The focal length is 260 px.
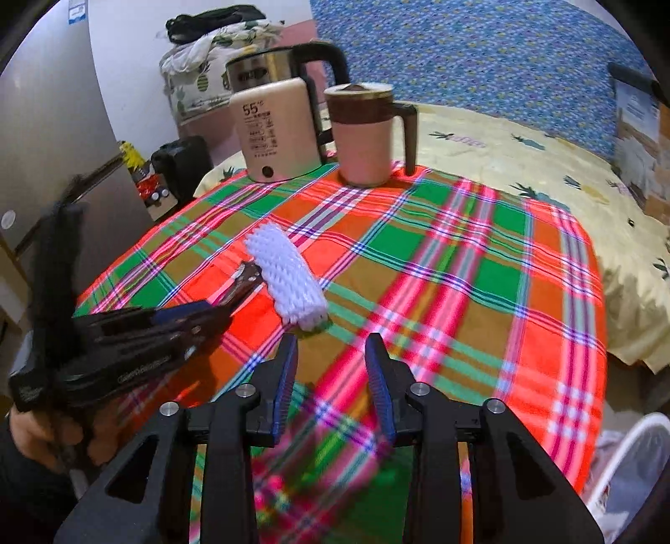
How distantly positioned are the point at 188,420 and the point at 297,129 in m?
0.39

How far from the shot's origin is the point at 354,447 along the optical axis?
0.13m

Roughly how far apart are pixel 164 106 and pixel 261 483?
5.037 feet

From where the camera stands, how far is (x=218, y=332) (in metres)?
0.19

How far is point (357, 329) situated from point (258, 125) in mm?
321

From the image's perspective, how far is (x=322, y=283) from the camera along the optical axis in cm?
21.9

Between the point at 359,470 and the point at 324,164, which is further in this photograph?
the point at 324,164

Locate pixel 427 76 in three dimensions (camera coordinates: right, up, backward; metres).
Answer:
(0.497, 0.994, -0.909)

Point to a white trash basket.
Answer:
(628,465)

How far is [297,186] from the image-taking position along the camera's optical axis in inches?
13.97

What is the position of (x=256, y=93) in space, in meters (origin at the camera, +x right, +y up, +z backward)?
(-0.099, 0.262, -0.288)

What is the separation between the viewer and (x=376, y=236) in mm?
253

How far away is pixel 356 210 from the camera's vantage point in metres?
0.29

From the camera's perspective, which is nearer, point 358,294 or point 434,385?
point 434,385

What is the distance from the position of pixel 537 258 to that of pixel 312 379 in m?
0.24

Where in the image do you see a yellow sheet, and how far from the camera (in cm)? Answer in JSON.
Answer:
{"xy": [524, 151], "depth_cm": 61.6}

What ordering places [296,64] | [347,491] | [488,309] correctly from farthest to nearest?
[296,64] → [488,309] → [347,491]

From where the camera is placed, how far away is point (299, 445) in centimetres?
13.1

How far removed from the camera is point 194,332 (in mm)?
162
